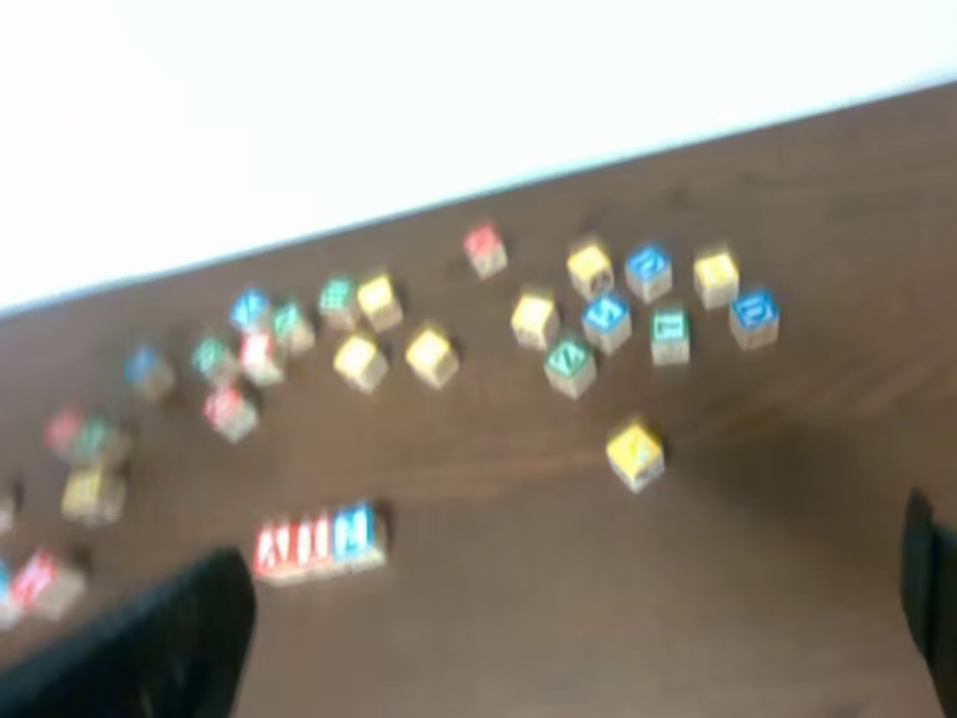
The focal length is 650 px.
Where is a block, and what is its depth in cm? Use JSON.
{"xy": [359, 359], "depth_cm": 56.4}
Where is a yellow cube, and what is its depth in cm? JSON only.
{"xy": [377, 300], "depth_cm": 60.4}
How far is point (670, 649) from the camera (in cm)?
41.4
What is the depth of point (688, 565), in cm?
44.3
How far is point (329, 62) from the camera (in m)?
0.576
